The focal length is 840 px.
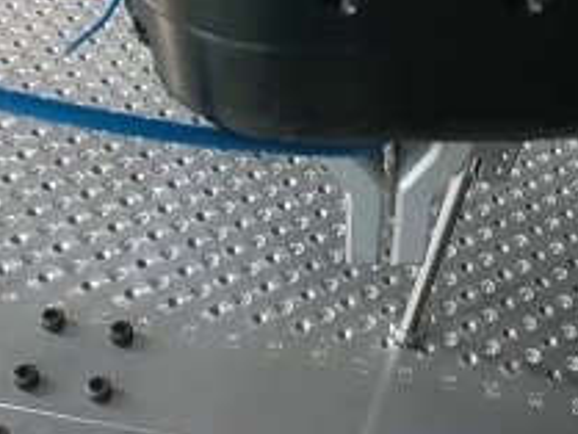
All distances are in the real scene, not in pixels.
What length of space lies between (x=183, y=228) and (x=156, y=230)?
1.4 centimetres

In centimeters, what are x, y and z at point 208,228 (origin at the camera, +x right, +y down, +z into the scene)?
(-4.1, 0.6, 43.3)

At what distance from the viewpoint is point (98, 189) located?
0.44 metres

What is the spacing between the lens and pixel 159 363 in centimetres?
36.8

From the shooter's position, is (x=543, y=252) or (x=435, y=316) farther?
(x=543, y=252)

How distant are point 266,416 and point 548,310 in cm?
16.2

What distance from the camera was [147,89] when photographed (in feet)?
1.68

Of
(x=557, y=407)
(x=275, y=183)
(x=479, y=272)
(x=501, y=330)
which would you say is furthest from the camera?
(x=275, y=183)

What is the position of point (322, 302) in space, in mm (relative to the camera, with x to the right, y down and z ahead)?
(16, 41, 406)

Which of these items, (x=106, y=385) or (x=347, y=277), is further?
(x=347, y=277)

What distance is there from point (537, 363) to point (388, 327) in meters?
0.07

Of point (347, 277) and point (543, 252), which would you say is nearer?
point (347, 277)

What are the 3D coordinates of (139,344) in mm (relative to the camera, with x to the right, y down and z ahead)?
(-65, 56, 374)

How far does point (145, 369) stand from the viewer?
0.36 metres

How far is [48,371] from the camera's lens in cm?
35.6

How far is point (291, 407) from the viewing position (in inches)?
14.20

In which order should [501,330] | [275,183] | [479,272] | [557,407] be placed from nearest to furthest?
1. [557,407]
2. [501,330]
3. [479,272]
4. [275,183]

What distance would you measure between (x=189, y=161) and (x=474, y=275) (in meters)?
0.17

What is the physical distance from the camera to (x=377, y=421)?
36.2cm

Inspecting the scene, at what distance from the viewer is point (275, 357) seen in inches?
14.91

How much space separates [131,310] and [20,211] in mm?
84

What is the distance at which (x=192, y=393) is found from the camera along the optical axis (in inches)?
14.13

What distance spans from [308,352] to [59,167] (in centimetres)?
17.1
